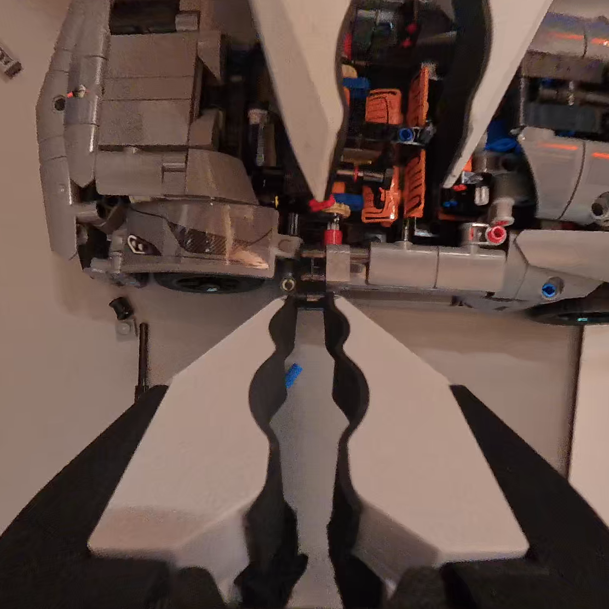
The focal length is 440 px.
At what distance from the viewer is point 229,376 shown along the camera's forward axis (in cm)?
9.6

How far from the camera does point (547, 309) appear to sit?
183mm

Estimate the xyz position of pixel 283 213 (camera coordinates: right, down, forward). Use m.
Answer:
(-0.007, -0.031, 0.164)

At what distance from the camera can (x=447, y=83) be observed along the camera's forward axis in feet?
0.42

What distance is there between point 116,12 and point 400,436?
172 mm

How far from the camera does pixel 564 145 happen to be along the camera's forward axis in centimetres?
14.2

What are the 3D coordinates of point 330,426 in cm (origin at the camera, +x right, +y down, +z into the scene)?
(1.2, 5.6, 19.4)

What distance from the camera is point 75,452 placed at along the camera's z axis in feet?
0.61

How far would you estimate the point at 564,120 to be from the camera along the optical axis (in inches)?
5.64

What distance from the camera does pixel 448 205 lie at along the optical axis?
16.4 cm

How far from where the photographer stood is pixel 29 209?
0.657 feet

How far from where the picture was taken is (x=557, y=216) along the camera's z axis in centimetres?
15.1

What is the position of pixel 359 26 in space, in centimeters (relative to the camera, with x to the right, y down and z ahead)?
(2.2, -10.5, 18.0)
